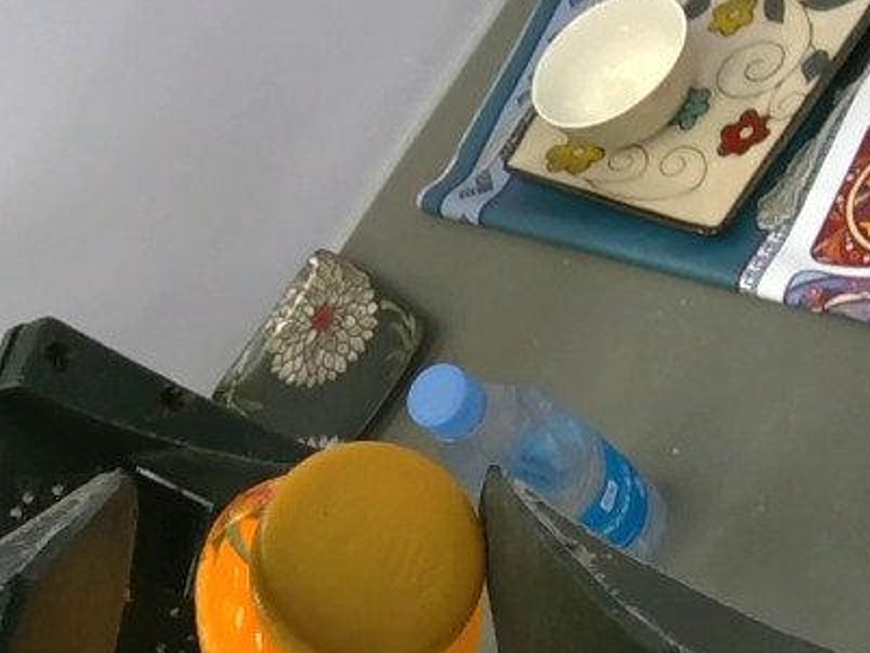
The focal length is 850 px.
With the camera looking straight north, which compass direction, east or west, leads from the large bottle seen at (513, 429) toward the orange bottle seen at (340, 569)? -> West.
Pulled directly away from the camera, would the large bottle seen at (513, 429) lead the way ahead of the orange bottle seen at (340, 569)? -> Yes.
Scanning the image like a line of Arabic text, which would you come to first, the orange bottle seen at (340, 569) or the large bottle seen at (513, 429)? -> The large bottle.
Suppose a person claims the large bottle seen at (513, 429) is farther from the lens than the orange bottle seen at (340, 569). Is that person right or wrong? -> Right.
